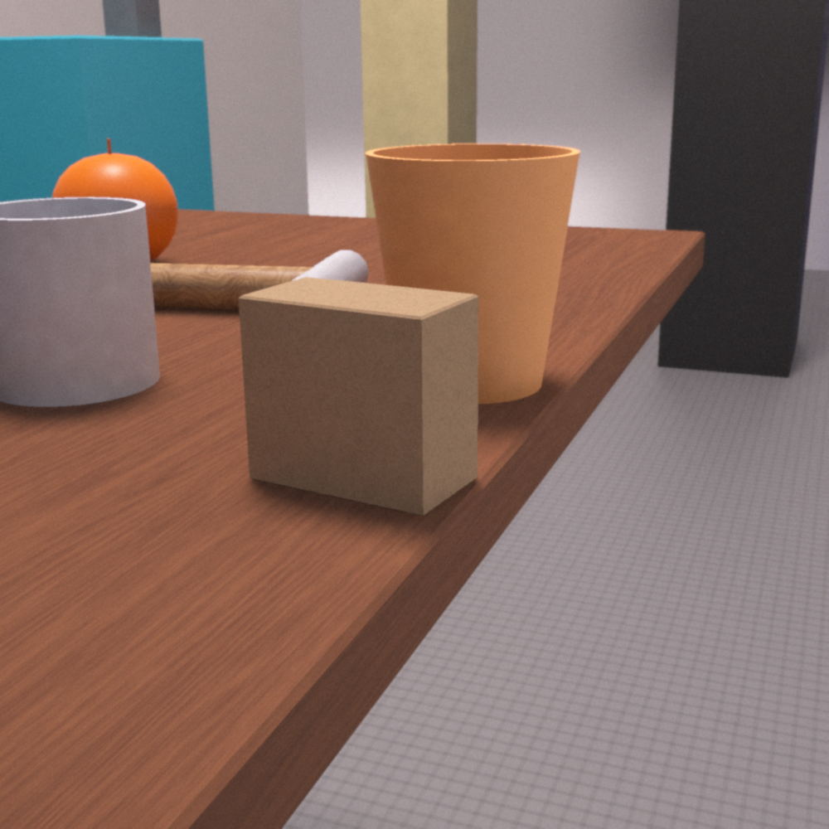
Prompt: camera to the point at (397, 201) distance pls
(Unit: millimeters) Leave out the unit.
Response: 423

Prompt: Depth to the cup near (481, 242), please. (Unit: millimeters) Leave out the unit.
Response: 416

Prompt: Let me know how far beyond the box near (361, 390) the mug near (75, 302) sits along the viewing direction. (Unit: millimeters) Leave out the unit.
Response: 104

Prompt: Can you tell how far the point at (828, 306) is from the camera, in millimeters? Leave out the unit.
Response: 3935

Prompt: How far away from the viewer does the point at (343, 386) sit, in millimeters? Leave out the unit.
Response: 337

